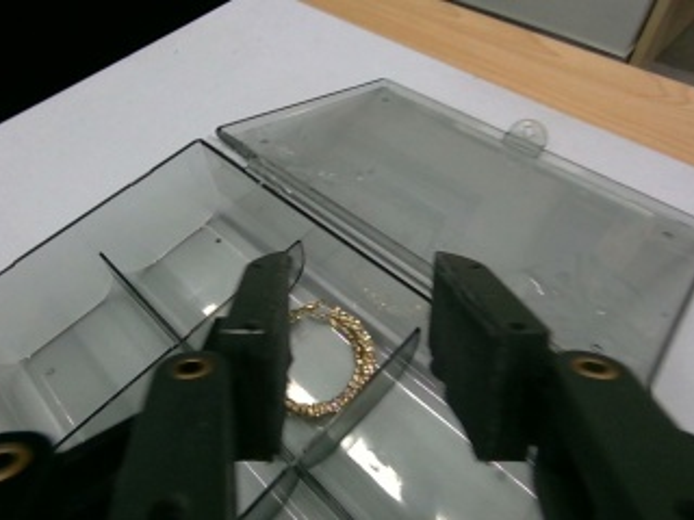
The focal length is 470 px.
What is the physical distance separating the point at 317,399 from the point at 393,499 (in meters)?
0.041

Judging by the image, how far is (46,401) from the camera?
0.578ft

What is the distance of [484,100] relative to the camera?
0.268 metres

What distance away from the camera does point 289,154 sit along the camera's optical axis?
7.81 inches

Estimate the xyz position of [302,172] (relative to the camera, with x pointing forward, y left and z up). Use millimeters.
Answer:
(189, 18, 35)

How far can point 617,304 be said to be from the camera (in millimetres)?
190

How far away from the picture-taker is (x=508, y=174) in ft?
0.765

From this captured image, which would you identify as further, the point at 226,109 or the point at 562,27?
the point at 562,27

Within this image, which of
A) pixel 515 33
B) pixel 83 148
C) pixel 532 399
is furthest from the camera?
pixel 515 33

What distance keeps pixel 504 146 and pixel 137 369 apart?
0.202 m

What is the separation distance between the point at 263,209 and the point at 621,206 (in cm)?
15.8

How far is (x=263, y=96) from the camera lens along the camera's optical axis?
0.935ft

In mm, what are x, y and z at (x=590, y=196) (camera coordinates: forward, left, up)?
(221, -111, 29)

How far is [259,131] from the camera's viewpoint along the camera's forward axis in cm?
20.7

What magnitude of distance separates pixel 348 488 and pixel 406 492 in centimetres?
1.9

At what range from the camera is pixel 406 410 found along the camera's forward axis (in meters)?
0.166

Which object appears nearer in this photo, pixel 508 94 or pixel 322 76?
pixel 508 94

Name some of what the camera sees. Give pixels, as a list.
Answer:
- gold bracelet (335,360)
- open clear box (35,293)
